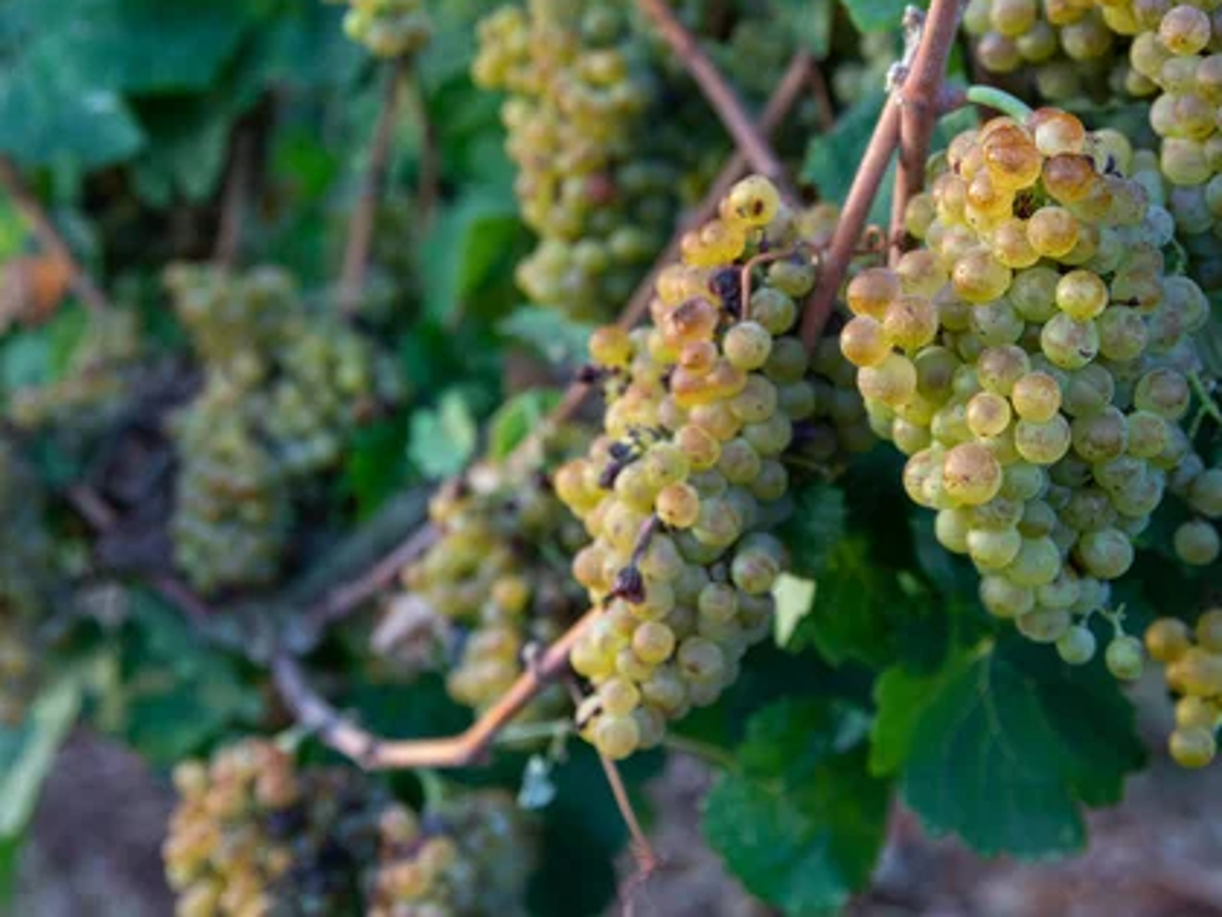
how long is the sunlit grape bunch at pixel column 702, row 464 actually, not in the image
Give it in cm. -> 15.9
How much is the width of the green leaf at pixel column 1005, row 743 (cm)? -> 8.4
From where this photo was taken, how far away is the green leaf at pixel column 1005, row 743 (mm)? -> 748
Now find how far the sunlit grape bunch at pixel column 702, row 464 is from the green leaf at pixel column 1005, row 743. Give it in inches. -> 7.3
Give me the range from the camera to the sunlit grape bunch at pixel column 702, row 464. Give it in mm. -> 623
